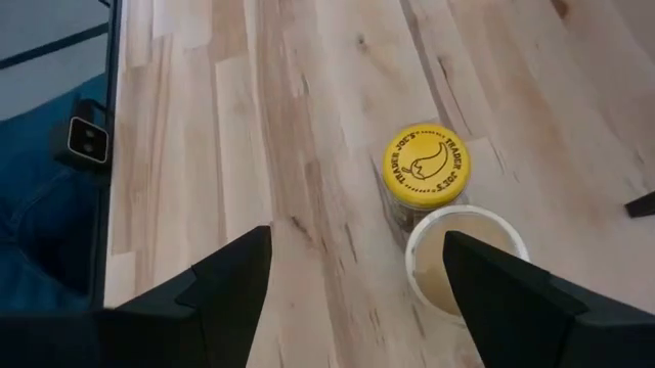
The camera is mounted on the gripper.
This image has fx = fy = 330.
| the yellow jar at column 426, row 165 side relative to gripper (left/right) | Right. |
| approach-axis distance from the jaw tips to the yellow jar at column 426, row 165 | 80 millimetres. |
